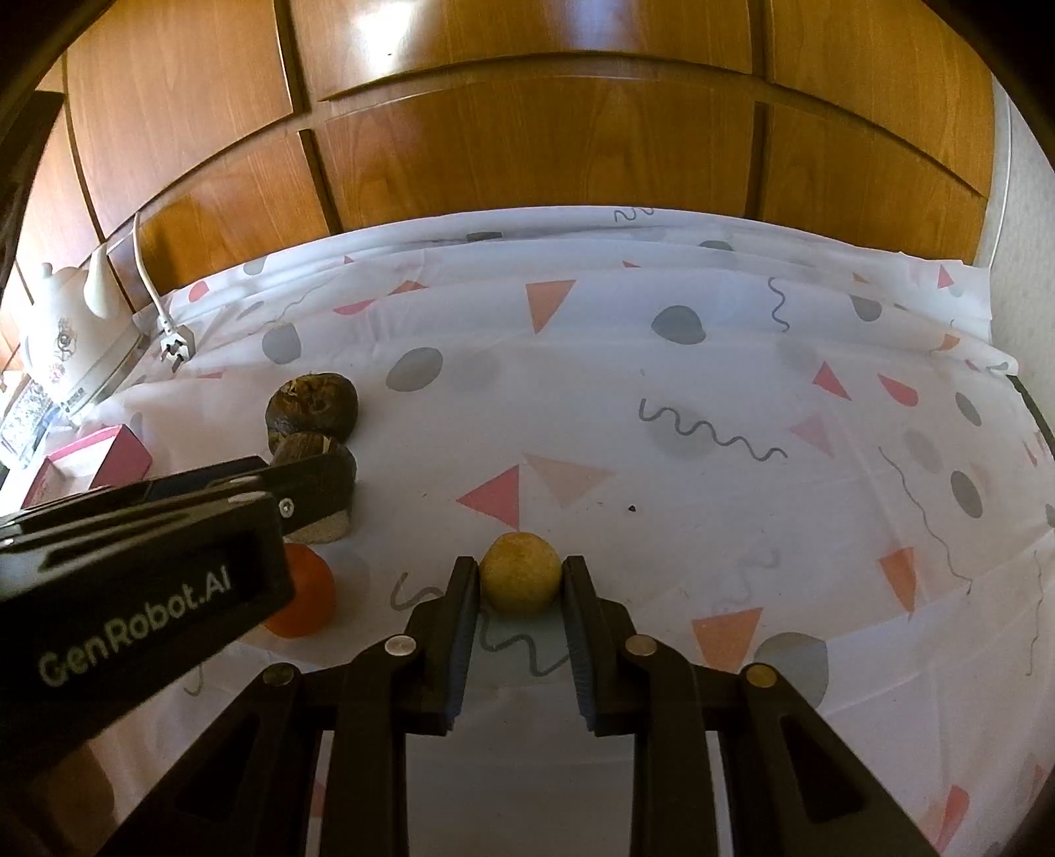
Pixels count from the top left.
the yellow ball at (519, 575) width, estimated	2.2 cm
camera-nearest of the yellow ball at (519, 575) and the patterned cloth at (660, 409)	The yellow ball
